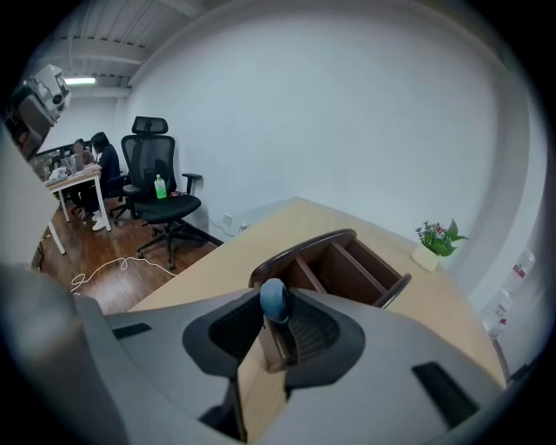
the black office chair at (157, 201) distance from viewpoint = 91.2cm.
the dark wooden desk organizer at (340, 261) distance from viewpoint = 14.0cm.
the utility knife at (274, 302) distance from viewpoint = 9.4cm.
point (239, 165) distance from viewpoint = 90.9cm.
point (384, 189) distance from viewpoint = 62.5cm.
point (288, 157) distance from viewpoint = 76.8cm.
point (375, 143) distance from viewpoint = 55.8cm.
